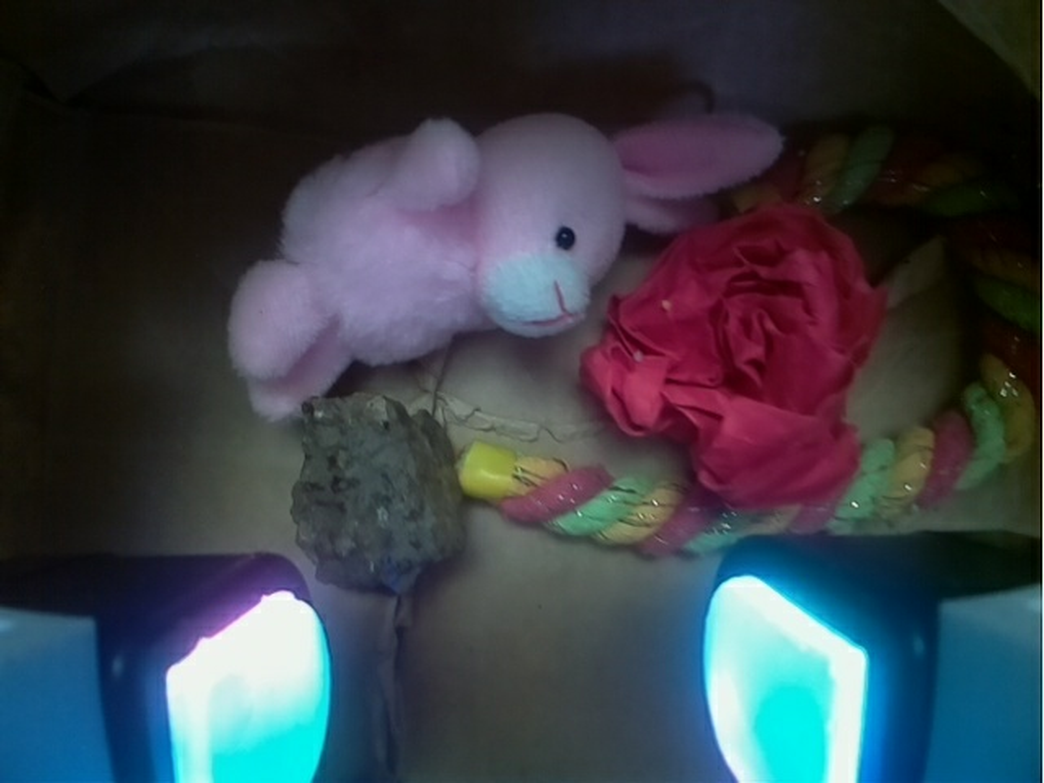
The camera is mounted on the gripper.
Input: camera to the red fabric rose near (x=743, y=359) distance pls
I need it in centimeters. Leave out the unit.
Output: 9.7
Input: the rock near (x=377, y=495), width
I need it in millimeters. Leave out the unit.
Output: 33
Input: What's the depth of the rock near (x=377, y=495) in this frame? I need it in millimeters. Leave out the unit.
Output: 97
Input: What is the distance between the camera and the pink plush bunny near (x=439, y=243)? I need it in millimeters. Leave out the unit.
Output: 89
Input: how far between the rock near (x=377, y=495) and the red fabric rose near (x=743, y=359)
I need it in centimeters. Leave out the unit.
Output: 7.1
